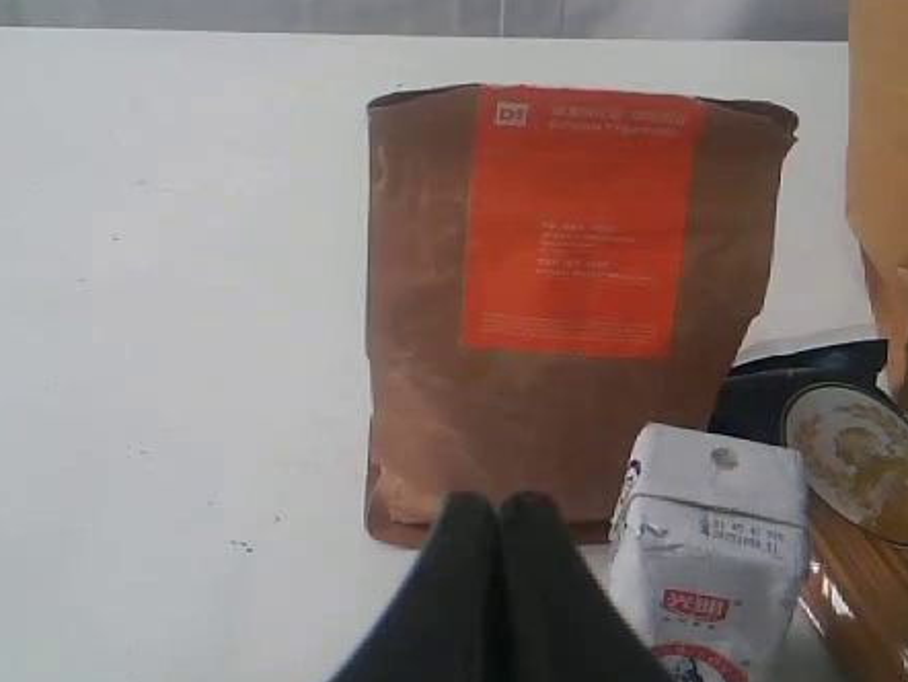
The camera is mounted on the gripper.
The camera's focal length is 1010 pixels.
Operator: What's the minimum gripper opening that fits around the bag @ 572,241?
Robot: about 11.9 centimeters
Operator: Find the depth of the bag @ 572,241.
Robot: about 30.2 centimeters
